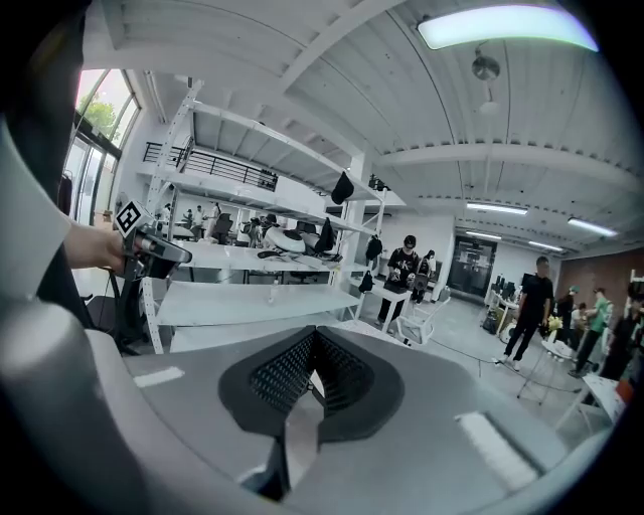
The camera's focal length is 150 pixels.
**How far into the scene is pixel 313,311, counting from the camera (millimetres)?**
1278

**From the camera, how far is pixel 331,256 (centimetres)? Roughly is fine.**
139

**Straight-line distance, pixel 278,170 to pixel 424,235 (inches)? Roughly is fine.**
176

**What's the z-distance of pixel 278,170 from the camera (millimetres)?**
1388

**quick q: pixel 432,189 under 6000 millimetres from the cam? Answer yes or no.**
yes

